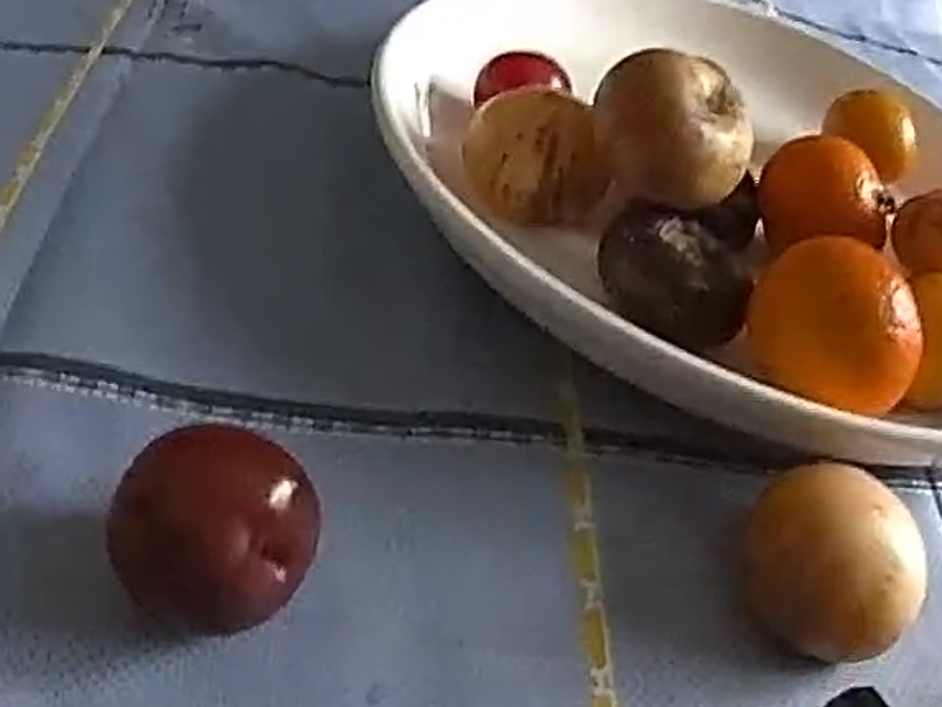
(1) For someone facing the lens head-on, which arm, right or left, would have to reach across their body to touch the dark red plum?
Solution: Left
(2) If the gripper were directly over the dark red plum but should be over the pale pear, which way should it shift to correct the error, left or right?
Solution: Right
